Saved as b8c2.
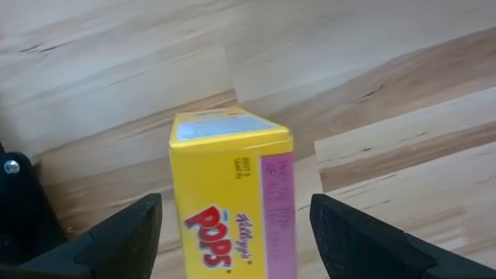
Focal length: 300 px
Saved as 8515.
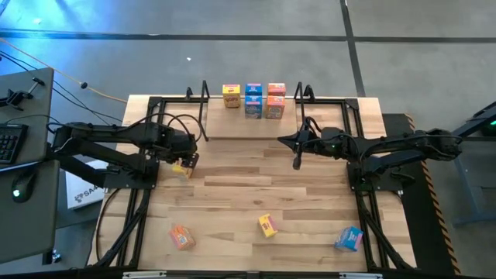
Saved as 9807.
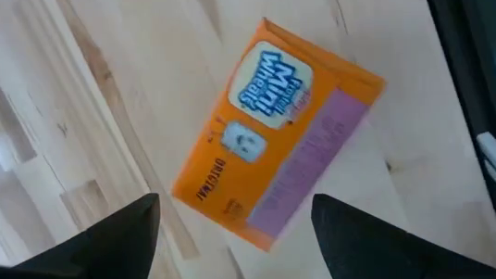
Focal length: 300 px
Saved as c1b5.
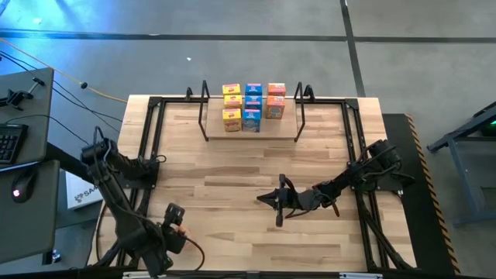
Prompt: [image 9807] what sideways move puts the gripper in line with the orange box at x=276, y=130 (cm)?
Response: right by 1.2 cm

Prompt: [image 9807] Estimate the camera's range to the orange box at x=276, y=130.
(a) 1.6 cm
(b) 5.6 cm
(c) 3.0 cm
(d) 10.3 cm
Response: (d) 10.3 cm

